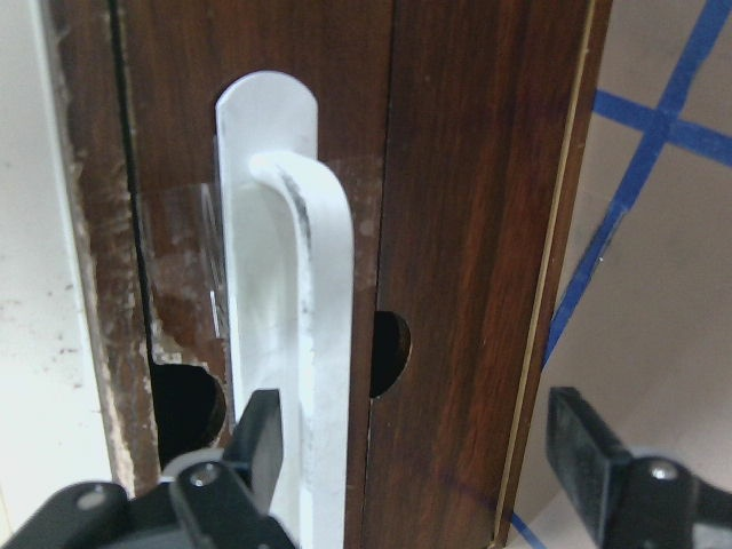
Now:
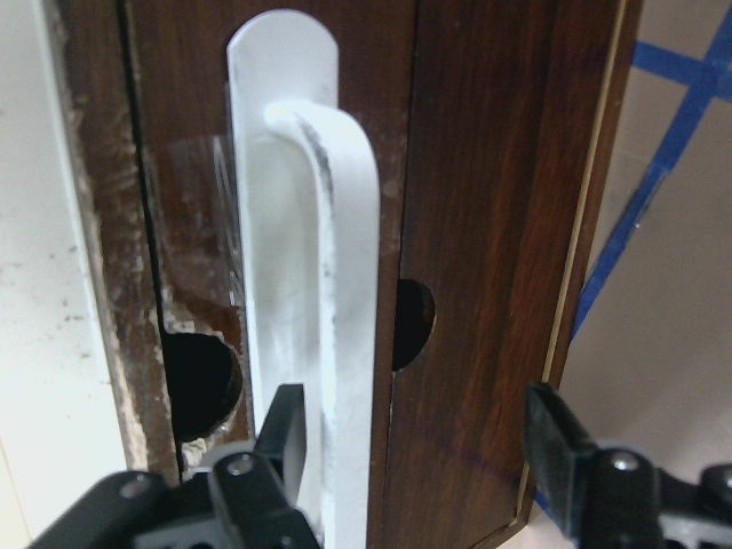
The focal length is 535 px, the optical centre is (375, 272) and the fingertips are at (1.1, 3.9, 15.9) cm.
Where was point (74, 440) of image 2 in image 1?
[65, 467]
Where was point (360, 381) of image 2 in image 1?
[336, 409]
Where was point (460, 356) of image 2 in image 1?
[435, 383]
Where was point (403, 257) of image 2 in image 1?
[379, 291]
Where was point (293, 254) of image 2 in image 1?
[275, 290]
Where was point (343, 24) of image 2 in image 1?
[322, 83]
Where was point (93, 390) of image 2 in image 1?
[84, 419]
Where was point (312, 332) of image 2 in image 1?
[292, 363]
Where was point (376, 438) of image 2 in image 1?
[355, 463]
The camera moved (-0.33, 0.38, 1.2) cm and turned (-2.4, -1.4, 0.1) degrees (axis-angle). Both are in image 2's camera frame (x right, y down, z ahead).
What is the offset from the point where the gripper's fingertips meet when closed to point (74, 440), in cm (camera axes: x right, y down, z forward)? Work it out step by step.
Match in image 1: (65, 467)
Lens distortion: small, but the point shifts too little to triangulate reliably
Depth ≈ 14.5 cm
Right of the camera = (x - centre x) * depth / focal length = (74 - 375) * 14.5 / 535 = -8.2 cm
Down from the camera = (y - centre y) * depth / focal length = (440 - 272) * 14.5 / 535 = 4.6 cm
From the fingertips = (right, down, depth) - fingertips = (-8.2, 4.6, 14.5) - (1.1, 3.9, 15.9) = (-9.3, 0.7, -1.4) cm
If I closed now, would that point be between the fingertips? no
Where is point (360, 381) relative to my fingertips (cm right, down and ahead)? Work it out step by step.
Match in image 1: (336, 409)
Lens distortion: small
With the camera's turn undone = (336, 409) rotated by (2.4, 1.4, -0.1) degrees = (350, 385)
Shift in x = 350 - 360 = -10 px
Pixels from centre = 350 - 375 = -25 px
Depth = (focal length * move right - pixels from centre * move ahead) / shift = (535 * (-0.33) - (-25) * 1.2) / (-10) = (-176.55 - (-30)) / (-10) = -146.55 / (-10) = 14.7 cm
Right of the camera = (x - centre x) * depth / focal length = (360 - 375) * 14.7 / 535 = -0.4 cm
Down from the camera = (y - centre y) * depth / focal length = (381 - 272) * 14.7 / 535 = 3.0 cm
From the fingertips = (right, down, depth) - fingertips = (-0.4, 3.0, 14.7) - (1.1, 3.9, 15.9) = (-1.5, -0.9, -1.2) cm
If I closed now, would that point be between the fingertips? maybe
